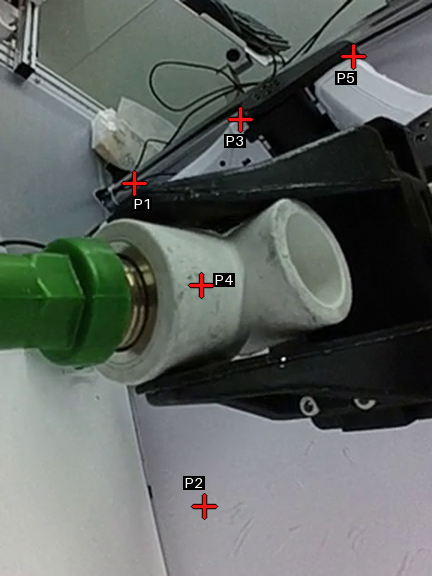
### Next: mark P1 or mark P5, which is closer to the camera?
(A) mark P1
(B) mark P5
(B)

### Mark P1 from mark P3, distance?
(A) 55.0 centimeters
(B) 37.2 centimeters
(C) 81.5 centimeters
(B)

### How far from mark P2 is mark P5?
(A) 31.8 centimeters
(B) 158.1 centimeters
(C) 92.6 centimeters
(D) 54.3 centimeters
(D)

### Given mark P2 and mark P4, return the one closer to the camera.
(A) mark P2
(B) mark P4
(B)

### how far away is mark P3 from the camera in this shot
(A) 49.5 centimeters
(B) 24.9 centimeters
(A)

